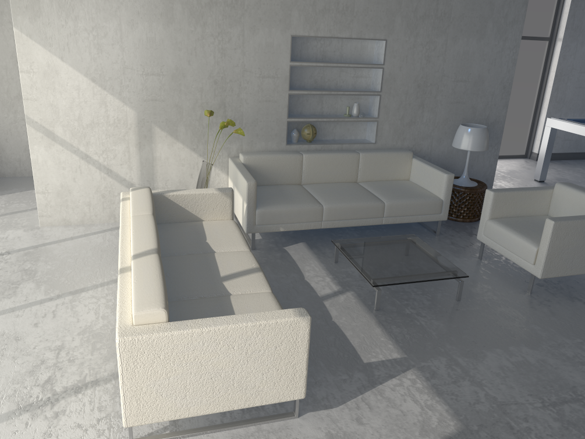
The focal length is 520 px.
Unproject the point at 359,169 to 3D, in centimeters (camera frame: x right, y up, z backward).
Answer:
(64, 48, -495)

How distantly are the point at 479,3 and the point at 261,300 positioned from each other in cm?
387

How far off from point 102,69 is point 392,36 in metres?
2.60

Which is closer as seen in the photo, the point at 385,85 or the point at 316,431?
the point at 316,431

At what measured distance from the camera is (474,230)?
495 centimetres

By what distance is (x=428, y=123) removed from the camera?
5250 mm

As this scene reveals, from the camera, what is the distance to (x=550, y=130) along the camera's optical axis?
646 centimetres

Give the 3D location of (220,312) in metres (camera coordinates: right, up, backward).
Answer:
(-0.36, -0.47, -2.61)

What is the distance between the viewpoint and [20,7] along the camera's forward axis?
390 cm

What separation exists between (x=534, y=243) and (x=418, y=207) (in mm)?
1090

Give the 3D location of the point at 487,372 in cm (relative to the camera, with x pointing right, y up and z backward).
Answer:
(109, -85, -287)

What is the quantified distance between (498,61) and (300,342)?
4.20 m

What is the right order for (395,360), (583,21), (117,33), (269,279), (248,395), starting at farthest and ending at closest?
(583,21) > (117,33) > (269,279) > (395,360) > (248,395)

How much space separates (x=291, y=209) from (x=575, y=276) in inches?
91.2

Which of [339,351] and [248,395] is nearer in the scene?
[248,395]

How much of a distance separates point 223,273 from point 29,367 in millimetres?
1123

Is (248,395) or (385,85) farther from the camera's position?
(385,85)

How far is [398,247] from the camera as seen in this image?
157 inches

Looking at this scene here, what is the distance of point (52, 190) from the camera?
14.5 feet

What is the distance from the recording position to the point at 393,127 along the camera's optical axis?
516 cm

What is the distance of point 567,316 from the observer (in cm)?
350

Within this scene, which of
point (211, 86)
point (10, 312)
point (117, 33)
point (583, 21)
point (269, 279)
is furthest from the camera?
point (583, 21)

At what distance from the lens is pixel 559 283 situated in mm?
3971
